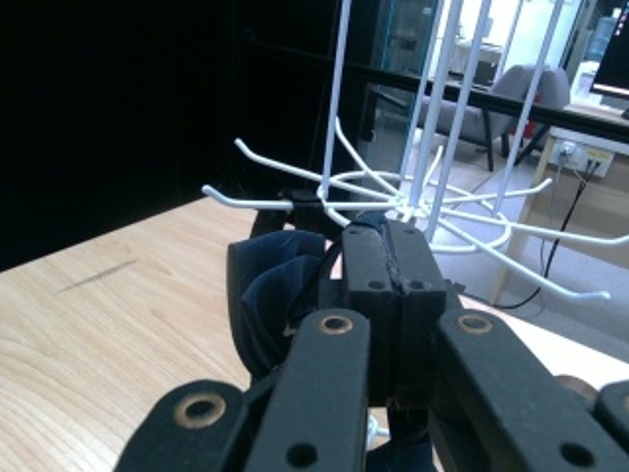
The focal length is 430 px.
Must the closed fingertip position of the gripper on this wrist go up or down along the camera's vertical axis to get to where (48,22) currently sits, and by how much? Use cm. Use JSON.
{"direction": "up", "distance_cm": 49.8}

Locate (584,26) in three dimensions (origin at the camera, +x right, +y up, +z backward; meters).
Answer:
(2.181, 1.692, -3.273)

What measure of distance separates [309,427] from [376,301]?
34 mm

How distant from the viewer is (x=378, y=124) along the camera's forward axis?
5.292 ft

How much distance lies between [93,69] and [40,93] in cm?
14.5

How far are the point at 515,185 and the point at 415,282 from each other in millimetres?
3073

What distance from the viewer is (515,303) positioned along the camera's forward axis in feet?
5.361

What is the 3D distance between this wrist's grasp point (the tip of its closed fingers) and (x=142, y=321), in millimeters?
368

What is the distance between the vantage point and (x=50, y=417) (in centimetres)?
32.4

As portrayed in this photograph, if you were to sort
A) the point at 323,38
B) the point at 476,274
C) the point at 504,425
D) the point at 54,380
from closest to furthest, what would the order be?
the point at 504,425 → the point at 54,380 → the point at 323,38 → the point at 476,274

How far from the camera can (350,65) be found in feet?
3.954

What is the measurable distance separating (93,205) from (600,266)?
2.159 m

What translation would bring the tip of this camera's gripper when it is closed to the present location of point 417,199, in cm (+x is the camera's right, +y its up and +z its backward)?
(3.8, 2.6, -11.1)

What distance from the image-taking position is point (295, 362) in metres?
0.062

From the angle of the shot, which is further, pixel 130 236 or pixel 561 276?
pixel 561 276

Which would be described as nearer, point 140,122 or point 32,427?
point 32,427

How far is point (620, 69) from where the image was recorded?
4.621 ft

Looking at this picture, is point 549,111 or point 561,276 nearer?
point 549,111

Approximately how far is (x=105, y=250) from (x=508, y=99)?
0.900 meters

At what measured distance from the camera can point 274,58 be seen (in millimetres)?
1320

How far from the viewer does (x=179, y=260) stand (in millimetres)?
519

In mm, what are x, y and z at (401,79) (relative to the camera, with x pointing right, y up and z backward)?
(235, 417, -1125)

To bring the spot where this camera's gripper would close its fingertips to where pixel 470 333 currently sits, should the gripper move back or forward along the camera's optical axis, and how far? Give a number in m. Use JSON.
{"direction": "back", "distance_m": 0.044}

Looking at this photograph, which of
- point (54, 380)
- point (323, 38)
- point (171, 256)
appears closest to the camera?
point (54, 380)

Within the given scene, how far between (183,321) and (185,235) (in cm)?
17.2

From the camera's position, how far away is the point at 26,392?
34.3 centimetres

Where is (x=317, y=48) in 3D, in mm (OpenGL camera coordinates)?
(11, 573, -1304)
